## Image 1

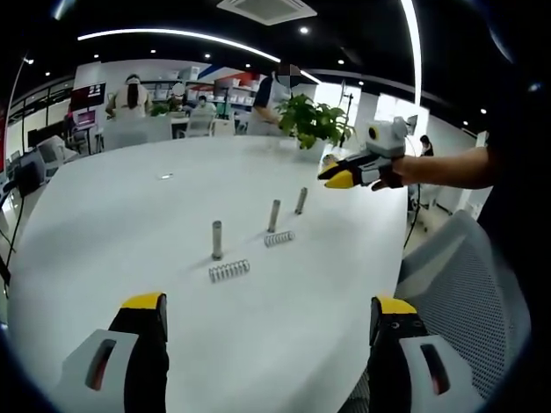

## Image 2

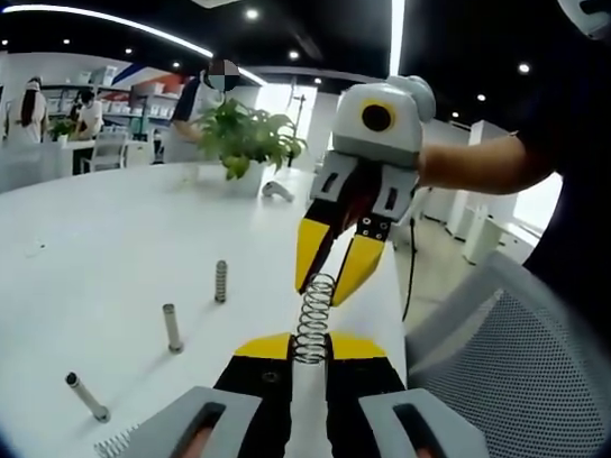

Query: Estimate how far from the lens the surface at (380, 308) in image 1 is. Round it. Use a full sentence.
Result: From where the picture was taken, the surface at (380, 308) in image 1 is about 8 cm away.
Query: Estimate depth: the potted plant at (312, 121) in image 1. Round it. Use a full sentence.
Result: The potted plant at (312, 121) in image 1 lies at roughly 79 cm from the camera.
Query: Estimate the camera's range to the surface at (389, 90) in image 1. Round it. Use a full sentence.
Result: The distance between the lens and the surface at (389, 90) in image 1 is 362 cm.
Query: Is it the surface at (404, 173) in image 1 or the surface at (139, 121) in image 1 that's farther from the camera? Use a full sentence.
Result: Of the surface at (404, 173) in image 1 and the surface at (139, 121) in image 1, the one farther from the camera is the surface at (139, 121) in image 1.
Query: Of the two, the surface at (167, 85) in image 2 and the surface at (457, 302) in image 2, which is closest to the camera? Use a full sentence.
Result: From the camera's viewpoint, the closer of the surface at (167, 85) in image 2 and the surface at (457, 302) in image 2 is the surface at (457, 302) in image 2.
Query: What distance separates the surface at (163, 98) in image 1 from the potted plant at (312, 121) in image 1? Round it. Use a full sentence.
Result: In the real scene, the surface at (163, 98) in image 1 and the potted plant at (312, 121) in image 1 are separated by 476 cm, point to point.
